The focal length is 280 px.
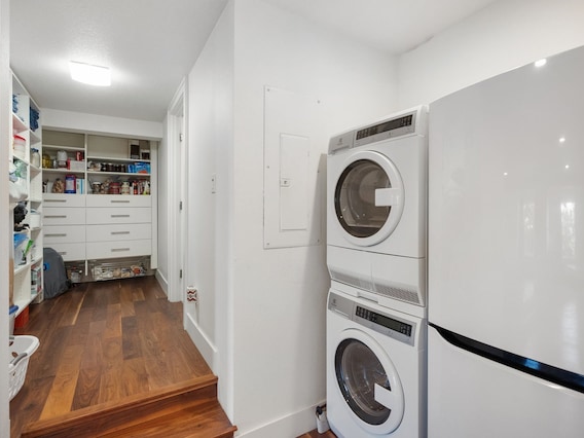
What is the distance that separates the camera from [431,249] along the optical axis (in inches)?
45.8

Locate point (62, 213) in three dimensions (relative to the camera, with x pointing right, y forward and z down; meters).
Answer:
(-3.06, 3.60, -0.07)

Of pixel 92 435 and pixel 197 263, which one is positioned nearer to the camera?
pixel 92 435

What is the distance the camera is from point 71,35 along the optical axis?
184 centimetres

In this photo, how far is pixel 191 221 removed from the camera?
7.85 ft

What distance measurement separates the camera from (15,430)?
1.28 meters

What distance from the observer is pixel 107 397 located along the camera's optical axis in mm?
1539

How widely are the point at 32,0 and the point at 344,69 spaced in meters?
1.85

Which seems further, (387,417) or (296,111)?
(296,111)

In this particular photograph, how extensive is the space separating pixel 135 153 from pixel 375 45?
3.73 m

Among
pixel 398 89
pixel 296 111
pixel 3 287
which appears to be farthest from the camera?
pixel 398 89

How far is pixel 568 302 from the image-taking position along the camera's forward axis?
0.81m

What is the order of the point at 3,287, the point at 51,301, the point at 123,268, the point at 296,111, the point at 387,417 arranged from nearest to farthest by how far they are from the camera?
the point at 3,287 → the point at 387,417 → the point at 296,111 → the point at 51,301 → the point at 123,268

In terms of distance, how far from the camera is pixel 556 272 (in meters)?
0.84

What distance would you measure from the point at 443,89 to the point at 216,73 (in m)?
1.47

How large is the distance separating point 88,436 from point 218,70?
2131 mm

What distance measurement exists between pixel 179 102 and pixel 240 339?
7.88 ft

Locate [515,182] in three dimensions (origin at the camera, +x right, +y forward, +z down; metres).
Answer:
(0.69, 0.92, -0.11)

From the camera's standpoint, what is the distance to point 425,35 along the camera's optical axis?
1939 mm

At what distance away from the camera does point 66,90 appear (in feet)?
9.00

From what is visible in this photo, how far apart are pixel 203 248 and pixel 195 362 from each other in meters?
0.79

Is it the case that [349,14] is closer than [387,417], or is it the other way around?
[387,417]

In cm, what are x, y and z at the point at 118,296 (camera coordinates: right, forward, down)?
(-211, 334, 94)
